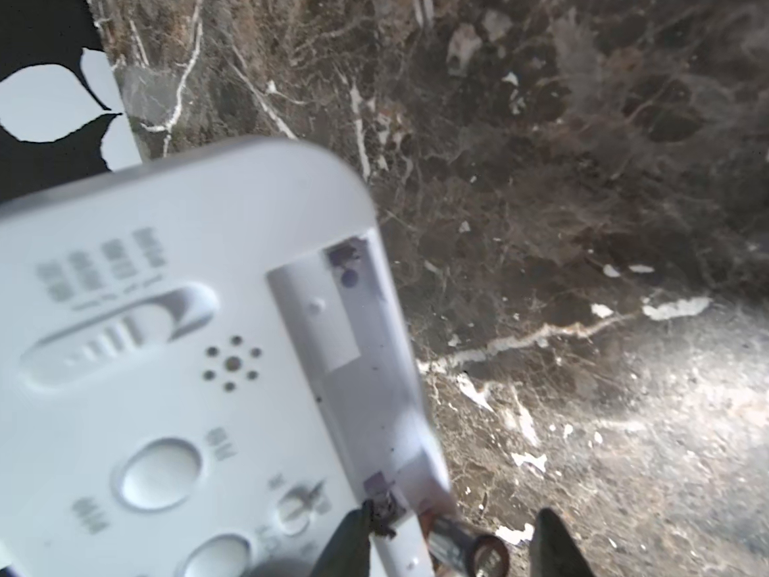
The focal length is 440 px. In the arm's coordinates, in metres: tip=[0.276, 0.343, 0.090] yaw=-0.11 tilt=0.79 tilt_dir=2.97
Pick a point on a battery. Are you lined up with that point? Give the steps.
Battery: pixel (473, 552)
Spot straight below the gripper: (617, 366)
Gap right in the image ≈ 0.002 m
Gap up in the image ≈ -0.013 m
Image right, in the arm's axes = (cos(yaw), sin(yaw)) = (cos(-0.11), sin(-0.11)) = (0.994, -0.110)
Image up, in the arm's axes = (-sin(yaw), cos(yaw)) = (0.110, 0.994)
Move = gap right × image right + gap up × image up = 0.002 × (0.994, -0.110) + (-0.013) × (0.110, 0.994) = (0.001, -0.013) m
Target = tip + move = (0.276, 0.343) + (0.001, -0.013) = (0.277, 0.330) m
Distance to move = √(0.001² + (-0.013)²) = 0.013 m
Lined up (within 0.02 m)? 0.013 < 0.02, so yes
